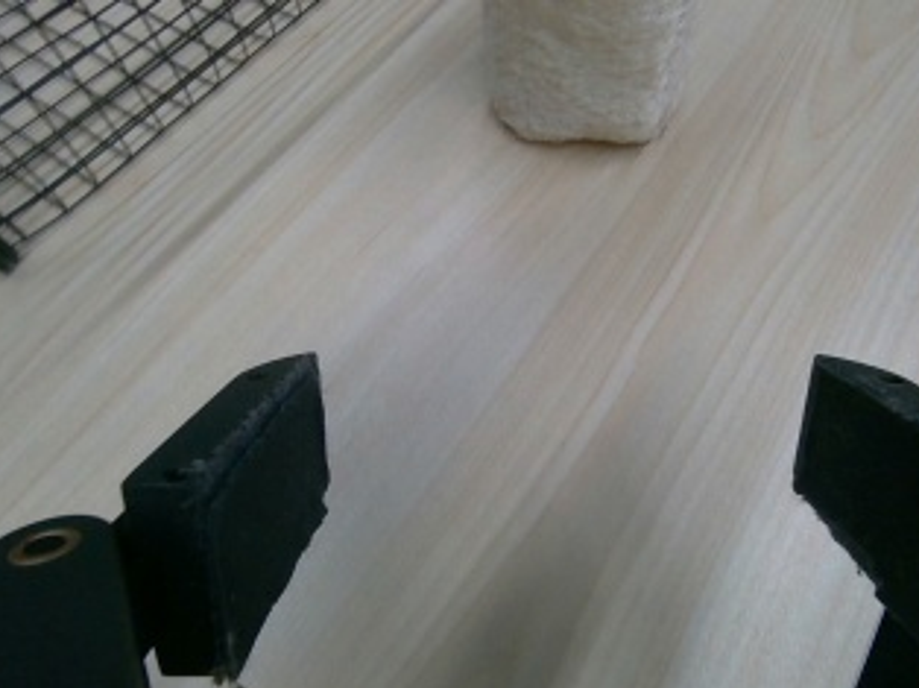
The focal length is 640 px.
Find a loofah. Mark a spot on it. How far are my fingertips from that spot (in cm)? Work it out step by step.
Where the fingertips would meet: at (564, 388), depth ≈ 11.2 cm
Loofah: at (586, 54), depth ≈ 16.7 cm
Forward = object depth − fingertip depth = 16.7 − 11.2 = 5.5 cm
Right of the fingertips ≈ 1.1 cm
Down from the fingertips ≈ -8.5 cm
Distance = √(forward² + right² + down²) = √(5.5² + 1.1² + (-8.5)²) = 10.2 cm
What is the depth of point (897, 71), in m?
0.218
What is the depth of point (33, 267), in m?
0.184
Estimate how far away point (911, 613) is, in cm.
7.5
